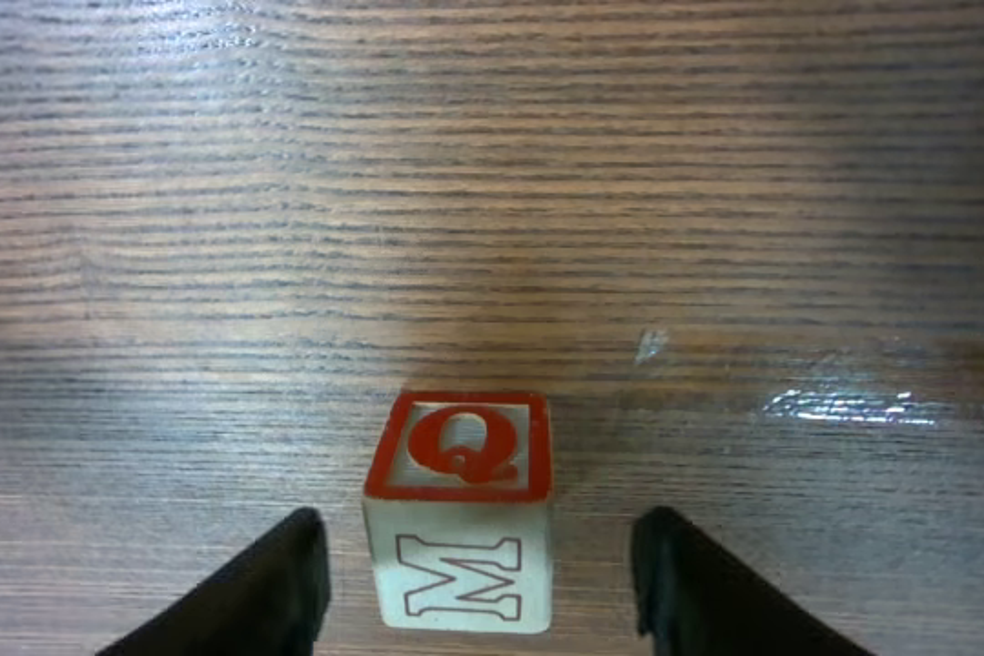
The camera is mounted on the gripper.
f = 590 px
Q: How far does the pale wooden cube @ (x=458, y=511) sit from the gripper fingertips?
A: about 1.0 centimeters
